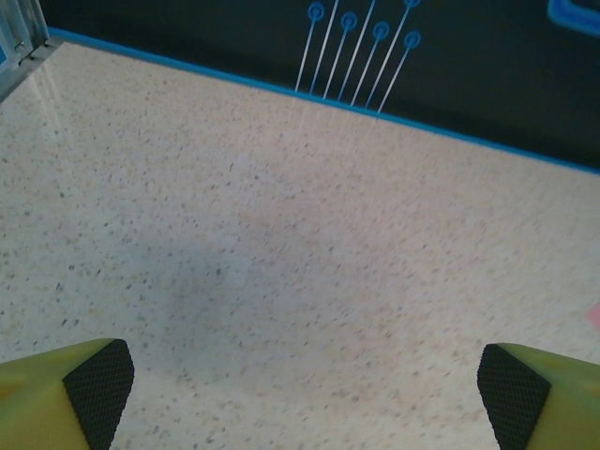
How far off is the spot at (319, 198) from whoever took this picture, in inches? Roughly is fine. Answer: Looks like 13 in.
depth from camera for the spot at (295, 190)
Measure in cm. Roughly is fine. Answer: It's roughly 34 cm from the lens.
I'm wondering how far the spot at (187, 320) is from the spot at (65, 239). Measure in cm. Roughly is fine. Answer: Roughly 11 cm in a straight line.
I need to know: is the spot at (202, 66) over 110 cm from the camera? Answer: nope
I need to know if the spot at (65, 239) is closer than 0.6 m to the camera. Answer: yep
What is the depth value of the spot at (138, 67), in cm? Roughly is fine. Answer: Depth: 40 cm.
